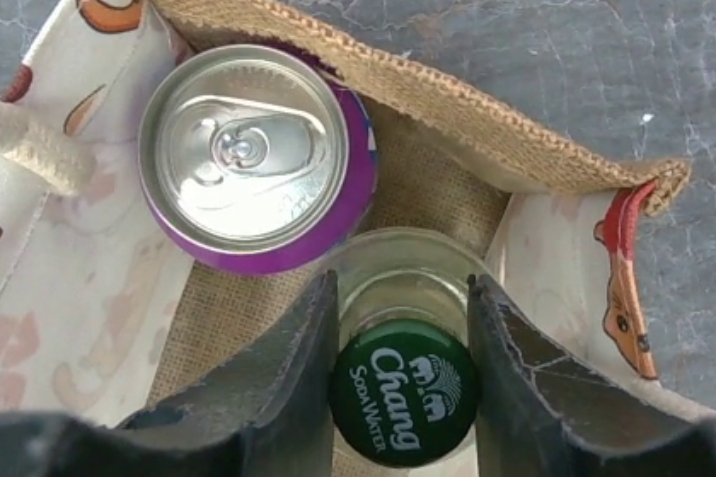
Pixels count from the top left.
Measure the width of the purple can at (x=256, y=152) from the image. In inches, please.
2.4
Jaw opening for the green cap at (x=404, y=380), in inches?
0.7
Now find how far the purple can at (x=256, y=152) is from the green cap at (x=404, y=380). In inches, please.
3.9
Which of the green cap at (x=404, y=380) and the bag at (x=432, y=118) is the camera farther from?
bag
